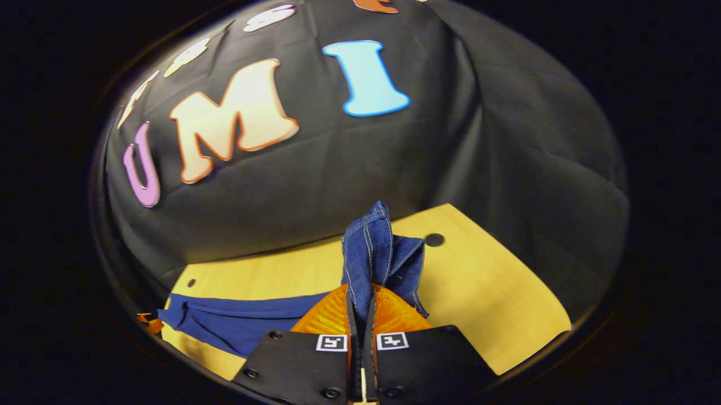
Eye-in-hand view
- camera-nearest of the waist at (369,253) and the point at (336,266): the waist at (369,253)
- depth of the point at (355,147): 431 millimetres
- the point at (283,88) depth: 320 millimetres
- the point at (344,162) camera range: 437 millimetres
- estimated depth of the point at (318,131): 394 millimetres
- viewer distance to the point at (316,142): 405 millimetres
- the point at (462,115) depth (from camera): 454 millimetres
